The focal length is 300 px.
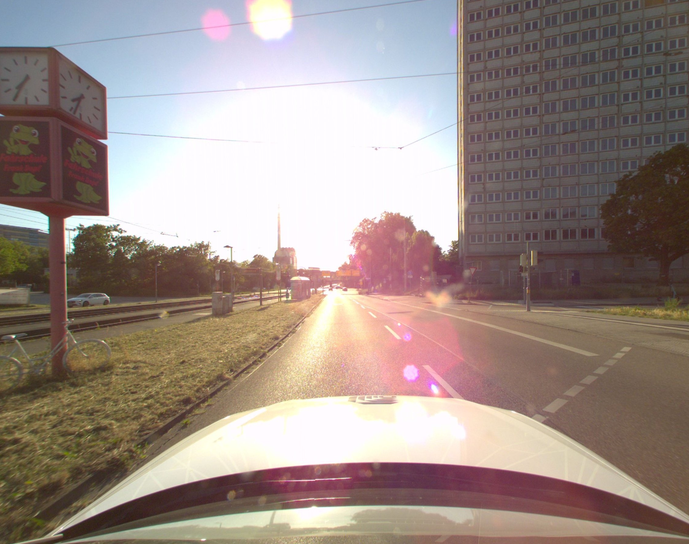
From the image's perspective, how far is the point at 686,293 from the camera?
65.6ft

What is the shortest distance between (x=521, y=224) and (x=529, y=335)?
3552 centimetres

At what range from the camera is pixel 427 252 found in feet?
142

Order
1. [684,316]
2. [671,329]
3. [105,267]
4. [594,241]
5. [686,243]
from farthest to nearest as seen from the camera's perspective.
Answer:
[105,267] → [594,241] → [686,243] → [684,316] → [671,329]

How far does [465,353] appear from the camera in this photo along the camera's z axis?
6015mm

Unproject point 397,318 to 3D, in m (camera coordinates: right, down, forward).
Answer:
(2.42, 2.09, 13.13)

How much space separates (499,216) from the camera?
1663 inches

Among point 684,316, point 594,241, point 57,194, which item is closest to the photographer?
point 57,194

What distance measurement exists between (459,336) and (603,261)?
39.0 meters

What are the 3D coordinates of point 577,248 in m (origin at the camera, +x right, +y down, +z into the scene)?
(29.37, -2.89, 35.02)

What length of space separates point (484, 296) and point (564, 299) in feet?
18.8

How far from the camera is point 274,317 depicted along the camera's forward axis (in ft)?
48.0

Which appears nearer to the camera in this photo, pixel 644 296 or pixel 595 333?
pixel 595 333

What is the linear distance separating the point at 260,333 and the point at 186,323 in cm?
614

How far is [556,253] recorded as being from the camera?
35804 millimetres

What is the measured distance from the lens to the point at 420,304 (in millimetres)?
21561

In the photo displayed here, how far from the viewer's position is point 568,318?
1020cm

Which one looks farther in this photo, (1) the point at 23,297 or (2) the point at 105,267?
(2) the point at 105,267

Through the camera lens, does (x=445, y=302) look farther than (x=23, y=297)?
No

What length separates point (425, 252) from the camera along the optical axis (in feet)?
141

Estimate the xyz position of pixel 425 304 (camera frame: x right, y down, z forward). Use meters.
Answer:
(6.45, 2.51, 22.80)

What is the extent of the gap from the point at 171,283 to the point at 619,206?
254 feet

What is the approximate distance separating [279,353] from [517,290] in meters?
24.7
